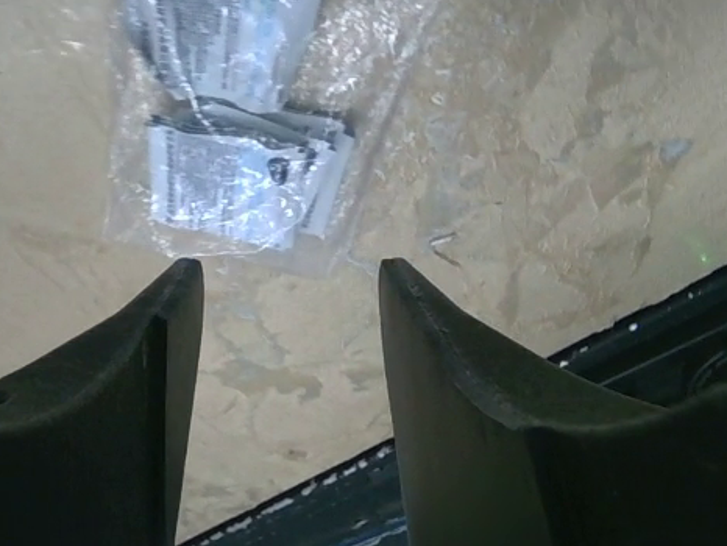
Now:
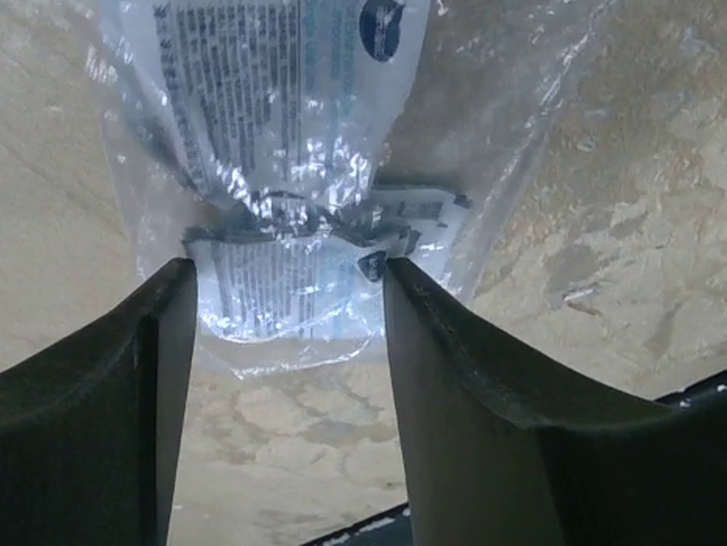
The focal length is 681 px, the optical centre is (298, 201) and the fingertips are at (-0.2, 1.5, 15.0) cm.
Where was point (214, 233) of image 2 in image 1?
[170, 121]
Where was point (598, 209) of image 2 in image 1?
[450, 159]
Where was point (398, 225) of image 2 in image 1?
[299, 139]
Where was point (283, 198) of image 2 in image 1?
[222, 106]
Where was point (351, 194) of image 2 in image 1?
[268, 104]
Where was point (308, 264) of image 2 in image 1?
[233, 161]
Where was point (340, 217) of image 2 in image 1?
[261, 123]
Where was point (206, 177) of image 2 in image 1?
[170, 70]
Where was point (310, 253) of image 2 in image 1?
[235, 152]
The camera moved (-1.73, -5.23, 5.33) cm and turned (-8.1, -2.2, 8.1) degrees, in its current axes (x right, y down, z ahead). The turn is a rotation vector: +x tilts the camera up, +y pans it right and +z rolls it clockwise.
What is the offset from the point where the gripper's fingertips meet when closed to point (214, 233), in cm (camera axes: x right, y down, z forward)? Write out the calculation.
Same point in image 1: (170, 121)
Lens distortion: small
With the camera's turn undone = (170, 121) rotated by (8.1, 2.2, -8.1) degrees = (177, 40)
Disparity in y = 40 − 233 = -193 px
Pixels from centre = 40 − 201 = -161 px
Depth = (focal length × move down − pixels from centre × move ahead) ÷ disparity = (681 × (-5.23) − (-161) × 5.33) ÷ (-193) = (-3561.63 − (-858.13)) ÷ (-193) = -2703.5 ÷ (-193) = 14.0 cm
Right of the camera = (x − centre x) × depth ÷ focal length = (214 − 298) × 14.0 ÷ 681 = -1.7 cm
Down from the camera = (y − centre y) × depth ÷ focal length = (233 − 201) × 14.0 ÷ 681 = 0.7 cm
Offset = (right, down, depth) − fingertips = (-1.7, 0.7, 14.0) − (-0.2, 1.5, 15.0) = (-1.5, -0.8, -1.0) cm
Between the fingers? maybe
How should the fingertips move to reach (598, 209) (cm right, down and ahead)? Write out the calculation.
Same point in image 1: (450, 159)
Lens distortion: small
With the camera's turn undone = (450, 159) rotated by (8.1, 2.2, -8.1) degrees = (467, 37)
Disparity in y = 37 − 209 = -172 px
Pixels from centre = 37 − 201 = -164 px
Depth = (focal length × move down − pixels from centre × move ahead) ÷ disparity = (681 × (-5.23) − (-164) × 5.33) ÷ (-172) = (-3561.63 − (-874.12)) ÷ (-172) = -2687.51 ÷ (-172) = 15.6 cm
Right of the camera = (x − centre x) × depth ÷ focal length = (598 − 298) × 15.6 ÷ 681 = 6.9 cm
Down from the camera = (y − centre y) × depth ÷ focal length = (209 − 201) × 15.6 ÷ 681 = 0.2 cm
Offset = (right, down, depth) − fingertips = (6.9, 0.2, 15.6) − (-0.2, 1.5, 15.0) = (7.1, -1.3, 0.6) cm
Between the fingers? no
